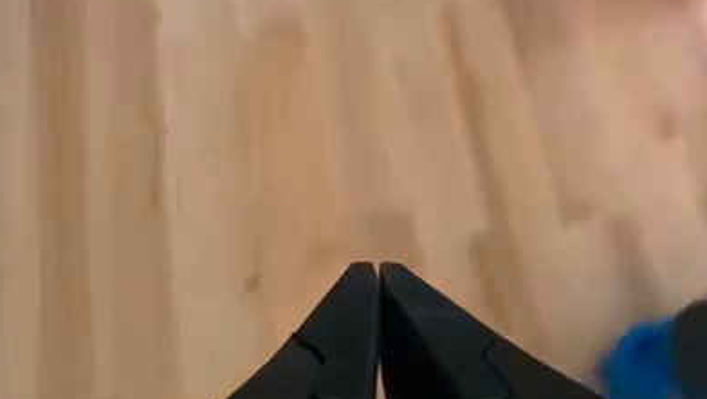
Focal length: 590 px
What distance separates pixel (706,291) from the camera in centimetres?
33.8
I need to know: is pixel (107,4) over 50 centimetres from the camera?
No.
Pixel (574,138) is less than 80 centimetres from camera, true?
Yes.
Quick check: how far is pixel (581,275) from pixel (549,309) in centimetres?
2.8
Depth of pixel (132,233) from the viewer in centimetres?
31.8
Pixel (549,309) — depth in centimetres?
32.7
What's the z-distance of pixel (439,242) from the camera in centimetres?
33.3
Distance of pixel (581,275) from the lens in centimetres?
33.5
